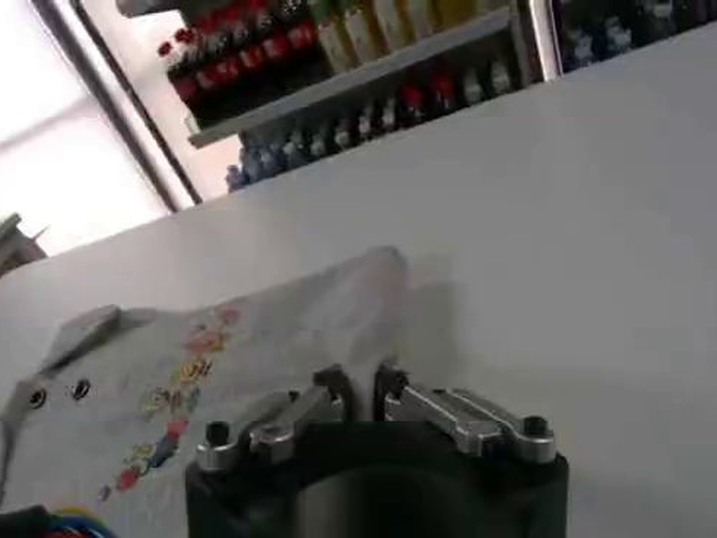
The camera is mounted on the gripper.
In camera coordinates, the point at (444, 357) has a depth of 23.9 centimetres.
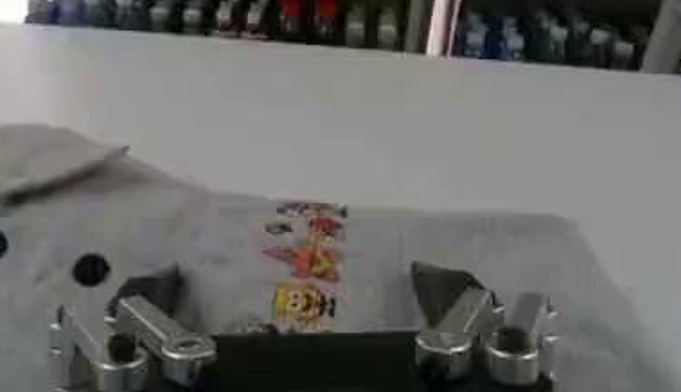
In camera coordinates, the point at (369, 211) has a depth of 31.4 centimetres.
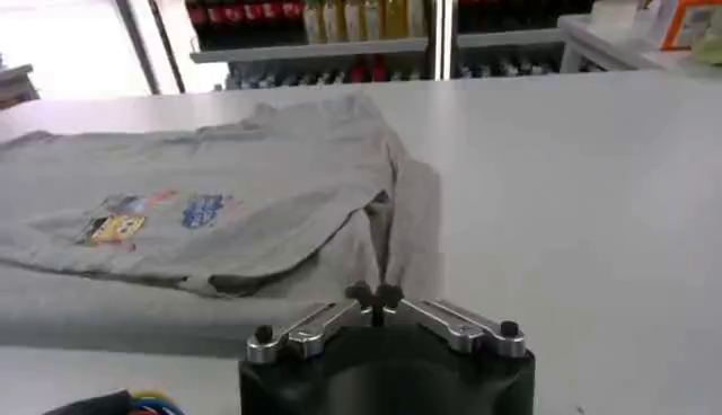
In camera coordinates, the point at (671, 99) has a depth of 50.2 centimetres.
